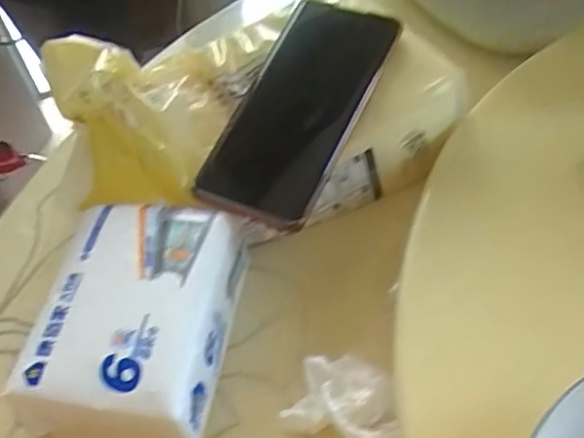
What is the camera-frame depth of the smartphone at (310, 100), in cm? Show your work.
Edge pixels: (349, 9), (241, 216)
True span across the view ≈ 14.5 cm
Apparent span = √((349 - 241)² + (216 - 9)²) = 233 px
Focal length ≈ 590 px
Distance from the camera = focal length × true span / apparent span = 590 × 14.5 / 233 = 36.7 cm
